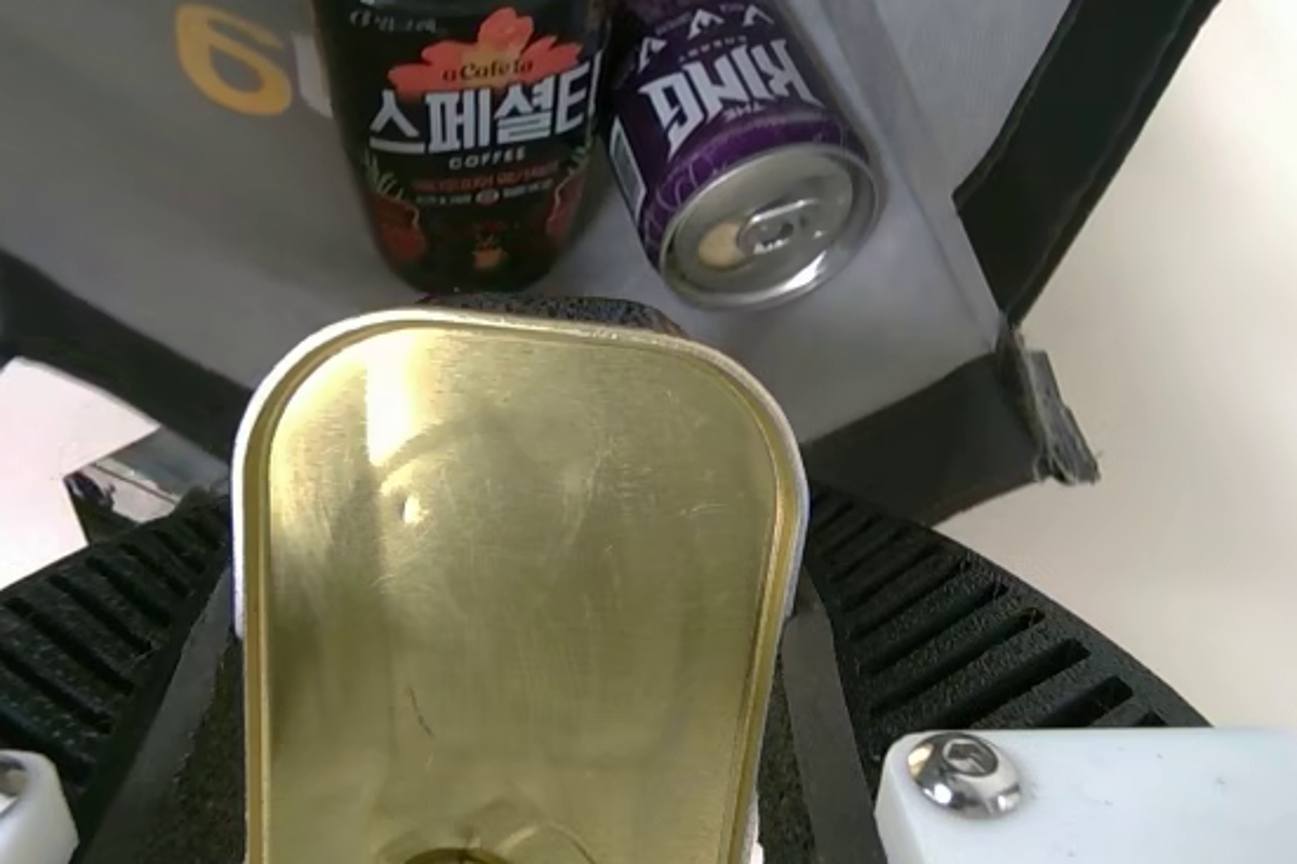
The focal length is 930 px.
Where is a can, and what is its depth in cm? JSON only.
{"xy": [740, 149], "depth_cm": 20.3}
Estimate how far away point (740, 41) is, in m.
0.216
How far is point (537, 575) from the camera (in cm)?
9.6
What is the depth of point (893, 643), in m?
0.086
